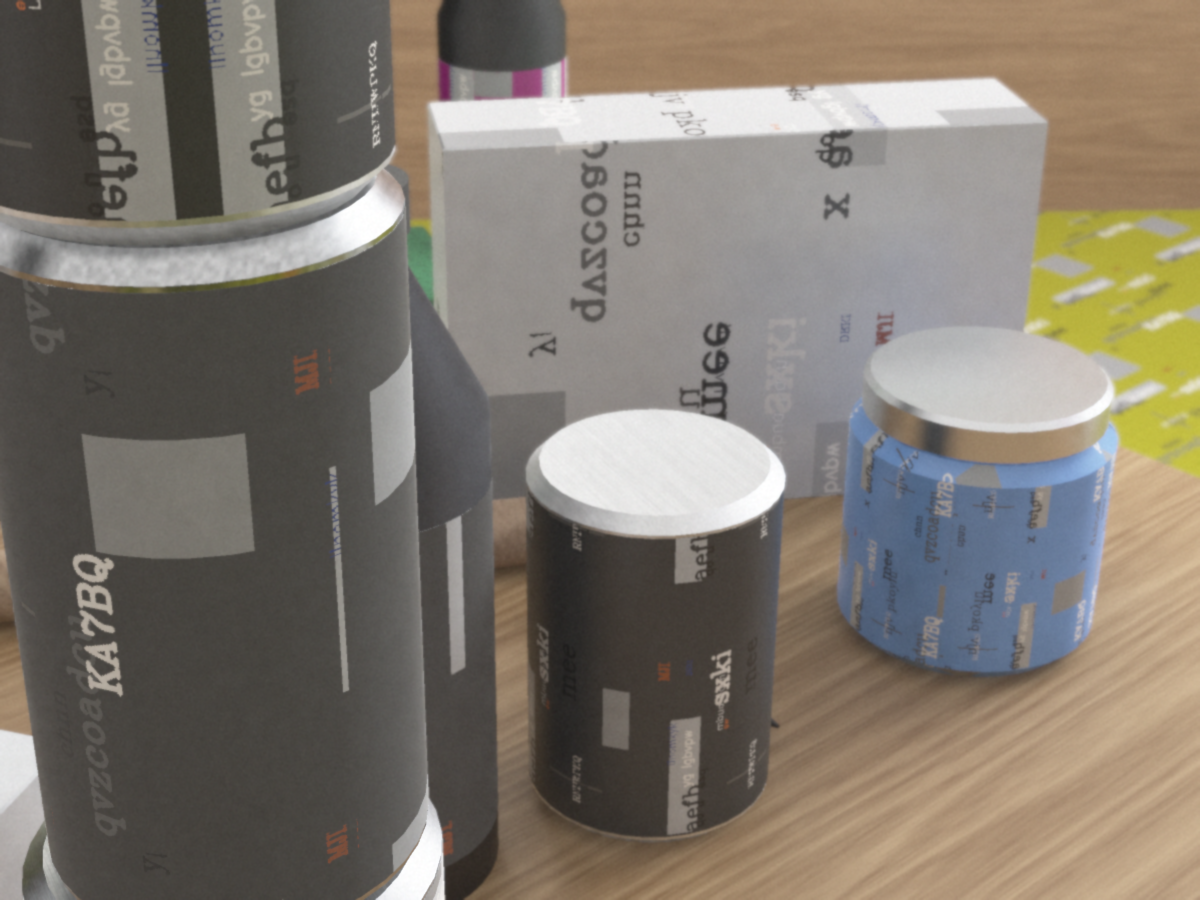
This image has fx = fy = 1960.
the box near 723,251 / the can near 651,621 distance: 0.22 m.
camera-to-box near 723,251 distance: 0.72 m.
proximity winner the can near 651,621 vs pixel 655,114: The can near 651,621.
depth of the jar near 976,500: 0.62 m.
